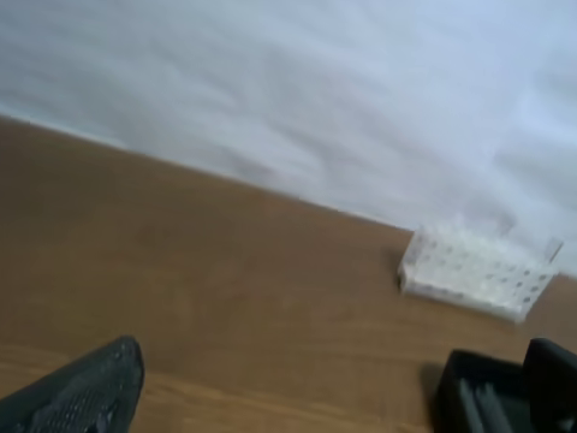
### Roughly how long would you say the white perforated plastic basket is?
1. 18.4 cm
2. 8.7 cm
1

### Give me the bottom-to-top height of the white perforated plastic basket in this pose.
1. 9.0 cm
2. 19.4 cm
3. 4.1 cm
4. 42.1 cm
1

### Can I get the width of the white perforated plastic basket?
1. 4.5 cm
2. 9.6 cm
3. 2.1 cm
2

